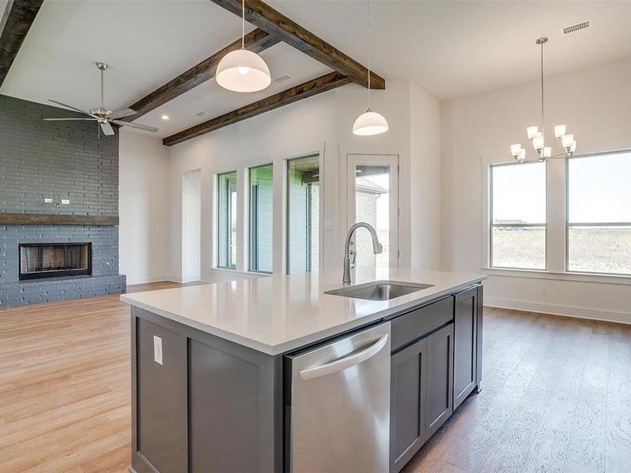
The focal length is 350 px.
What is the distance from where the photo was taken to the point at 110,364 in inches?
125

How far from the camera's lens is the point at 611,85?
4.36 meters

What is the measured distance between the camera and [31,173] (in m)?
6.08

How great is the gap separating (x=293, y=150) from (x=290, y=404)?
4.93 metres

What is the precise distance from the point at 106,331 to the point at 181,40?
3429 millimetres

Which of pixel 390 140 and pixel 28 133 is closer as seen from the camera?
pixel 390 140

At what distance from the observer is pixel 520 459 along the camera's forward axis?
1.79 meters

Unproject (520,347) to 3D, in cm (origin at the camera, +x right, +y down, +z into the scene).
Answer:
(208, 112, 348)

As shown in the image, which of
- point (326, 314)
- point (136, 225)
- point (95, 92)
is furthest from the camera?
point (136, 225)

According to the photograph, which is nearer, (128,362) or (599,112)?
(128,362)

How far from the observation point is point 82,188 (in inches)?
262

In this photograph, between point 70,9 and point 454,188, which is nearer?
point 70,9

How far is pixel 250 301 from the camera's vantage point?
1.67m

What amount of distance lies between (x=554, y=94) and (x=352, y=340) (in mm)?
5228

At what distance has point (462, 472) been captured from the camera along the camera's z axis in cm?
171

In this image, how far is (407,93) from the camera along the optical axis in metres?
4.88

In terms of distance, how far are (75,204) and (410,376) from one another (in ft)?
22.8

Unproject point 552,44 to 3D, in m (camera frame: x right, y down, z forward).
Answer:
(2.72, -2.20, 3.93)

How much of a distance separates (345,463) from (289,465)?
29cm

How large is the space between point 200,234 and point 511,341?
6.14 m

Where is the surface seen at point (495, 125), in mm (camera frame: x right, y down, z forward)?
(2727, -1672, 5225)

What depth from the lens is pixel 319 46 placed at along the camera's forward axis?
387 cm

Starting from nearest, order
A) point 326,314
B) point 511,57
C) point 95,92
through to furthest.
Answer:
1. point 326,314
2. point 511,57
3. point 95,92
